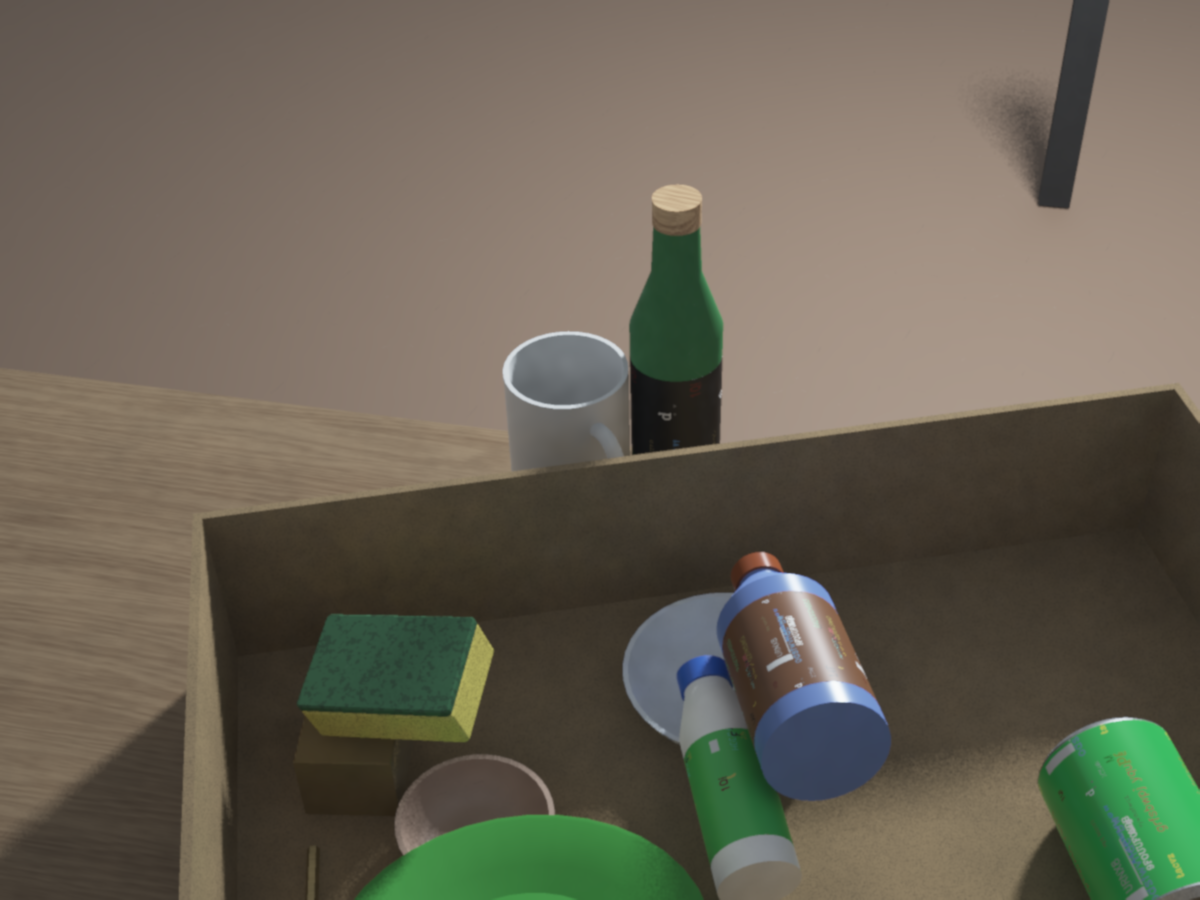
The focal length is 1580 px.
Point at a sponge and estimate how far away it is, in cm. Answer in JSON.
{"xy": [397, 677], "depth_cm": 84.0}
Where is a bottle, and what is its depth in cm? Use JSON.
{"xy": [799, 683], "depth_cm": 79.4}
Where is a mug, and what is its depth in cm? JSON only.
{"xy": [564, 383], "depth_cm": 107.0}
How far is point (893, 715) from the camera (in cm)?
93.2
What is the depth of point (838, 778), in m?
0.809
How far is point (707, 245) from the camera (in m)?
2.815
